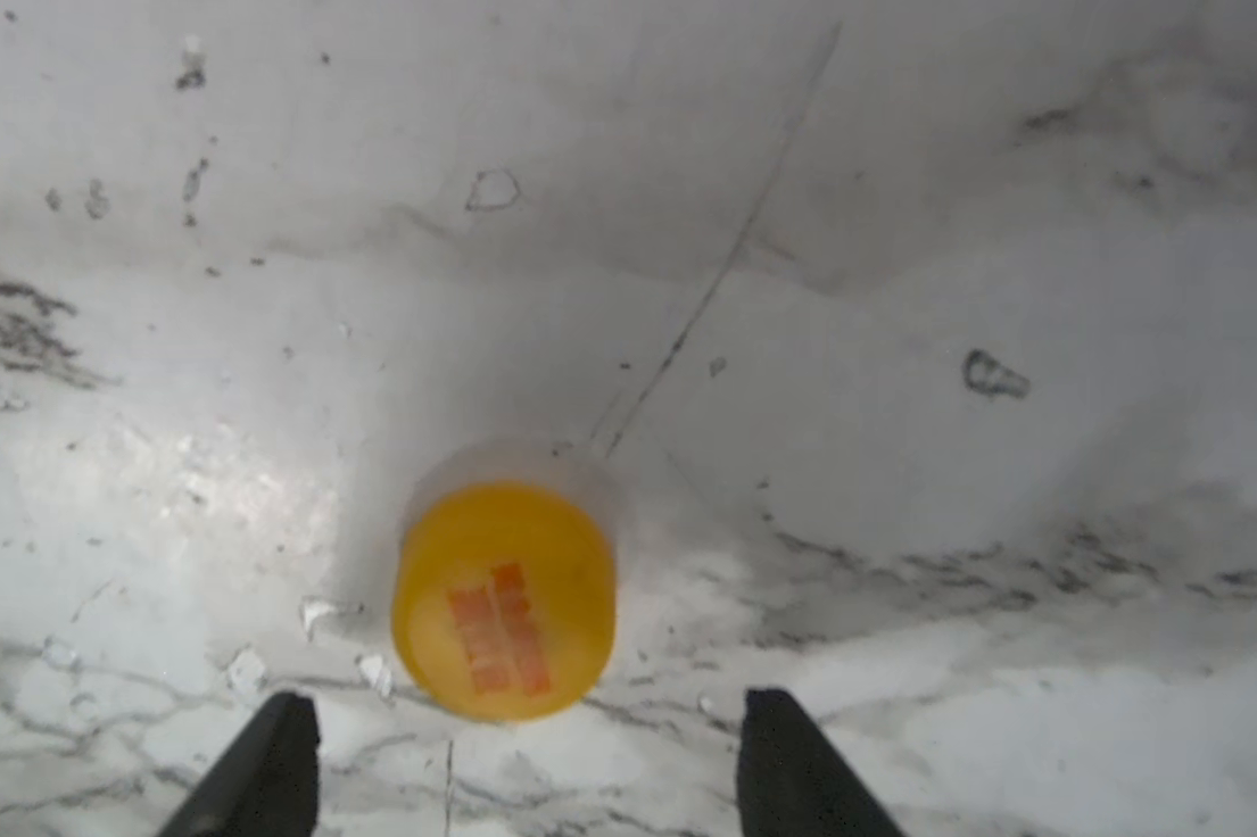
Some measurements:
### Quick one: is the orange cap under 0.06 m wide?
Yes

